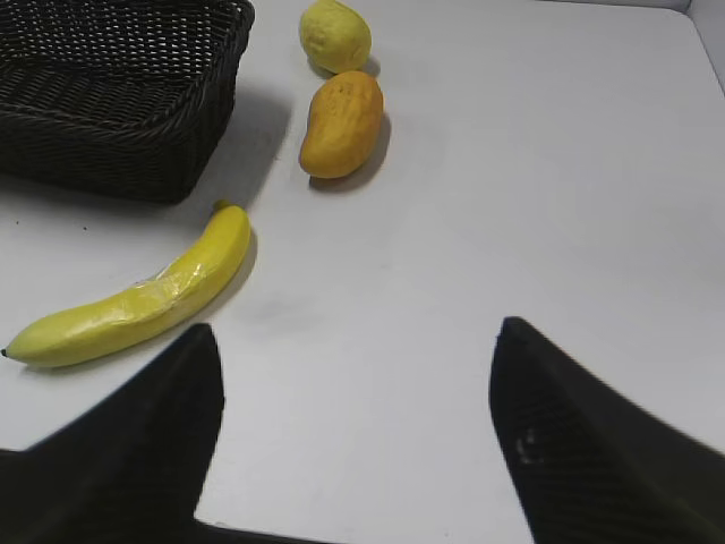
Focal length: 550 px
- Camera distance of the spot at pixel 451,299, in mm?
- 402 millimetres
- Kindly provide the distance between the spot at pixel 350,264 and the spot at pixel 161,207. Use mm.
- 170 millimetres
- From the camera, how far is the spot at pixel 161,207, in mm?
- 466 millimetres
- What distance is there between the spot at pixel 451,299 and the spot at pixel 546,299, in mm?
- 68 millimetres
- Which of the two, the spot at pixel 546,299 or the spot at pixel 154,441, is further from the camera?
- The spot at pixel 546,299
